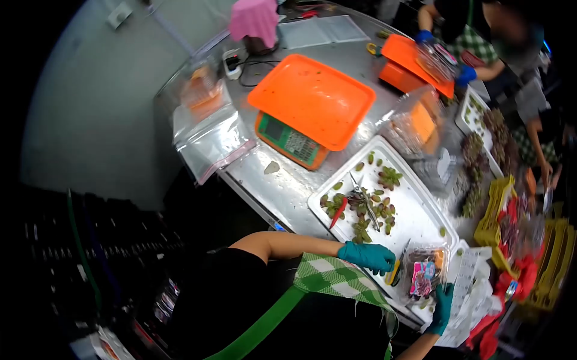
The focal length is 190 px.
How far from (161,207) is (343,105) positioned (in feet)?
4.895

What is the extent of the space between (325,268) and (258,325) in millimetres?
129

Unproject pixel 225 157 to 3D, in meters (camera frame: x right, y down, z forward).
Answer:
(-0.239, -0.088, 0.550)

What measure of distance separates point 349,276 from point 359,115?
1.273 ft

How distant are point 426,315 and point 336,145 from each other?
68.1 cm

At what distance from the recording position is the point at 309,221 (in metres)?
0.517

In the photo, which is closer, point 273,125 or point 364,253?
point 364,253

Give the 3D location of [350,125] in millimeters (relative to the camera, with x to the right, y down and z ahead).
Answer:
(126, -149, 440)

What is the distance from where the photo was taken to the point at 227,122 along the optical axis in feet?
1.857

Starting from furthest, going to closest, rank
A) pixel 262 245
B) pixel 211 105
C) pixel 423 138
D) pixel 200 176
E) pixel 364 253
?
pixel 211 105, pixel 200 176, pixel 423 138, pixel 364 253, pixel 262 245

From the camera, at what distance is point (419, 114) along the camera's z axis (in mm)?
421

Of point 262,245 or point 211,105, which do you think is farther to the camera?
point 211,105

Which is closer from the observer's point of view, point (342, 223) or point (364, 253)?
point (364, 253)

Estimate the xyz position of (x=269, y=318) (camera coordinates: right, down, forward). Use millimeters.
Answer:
(-28, 120, 131)

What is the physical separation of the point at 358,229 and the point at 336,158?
0.220 metres

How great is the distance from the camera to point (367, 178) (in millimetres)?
519

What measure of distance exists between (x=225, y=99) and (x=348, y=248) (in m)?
0.632

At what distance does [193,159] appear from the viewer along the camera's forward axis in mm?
550

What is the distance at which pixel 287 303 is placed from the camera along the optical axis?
0.508 ft

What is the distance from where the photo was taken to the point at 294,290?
171mm

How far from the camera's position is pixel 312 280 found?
0.651 ft

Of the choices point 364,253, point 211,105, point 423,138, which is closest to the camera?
point 364,253

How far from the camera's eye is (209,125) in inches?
21.94
